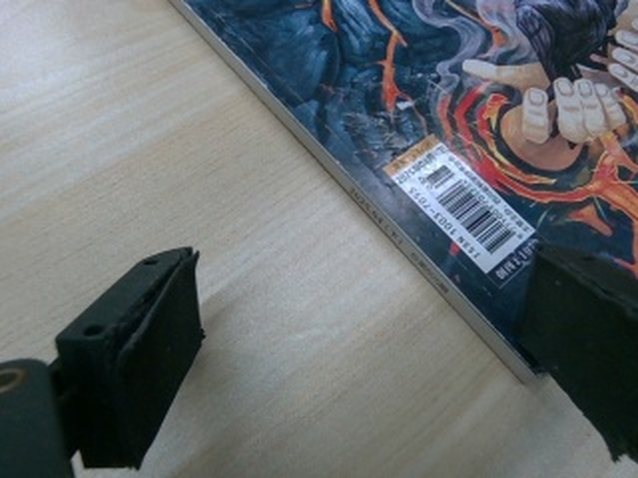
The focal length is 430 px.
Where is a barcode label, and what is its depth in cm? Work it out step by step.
Location: (445, 188)
Edges: (409, 152), (510, 252)
Size in pixels = sqrt((510 - 409)^2 + (252 - 152)^2) = 142 px
True size: about 3.8 cm
Depth = focal length * true size / size in pixels = 430 * 3.8 / 142 = 11.5 cm
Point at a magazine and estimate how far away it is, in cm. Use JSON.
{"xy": [515, 124], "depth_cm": 12.7}
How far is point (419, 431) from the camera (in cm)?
9.9
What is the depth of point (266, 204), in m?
0.123
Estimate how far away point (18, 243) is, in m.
0.115
